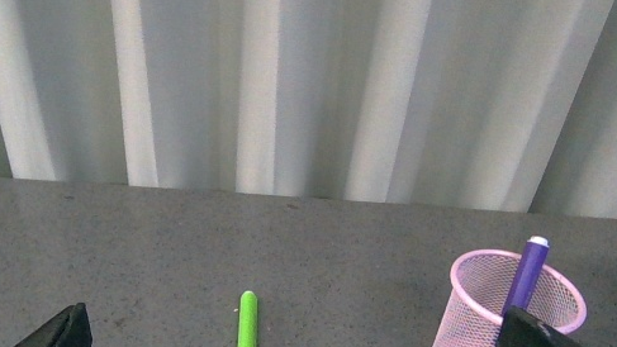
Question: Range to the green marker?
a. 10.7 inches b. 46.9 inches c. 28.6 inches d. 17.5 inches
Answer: d

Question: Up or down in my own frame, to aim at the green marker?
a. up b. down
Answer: b

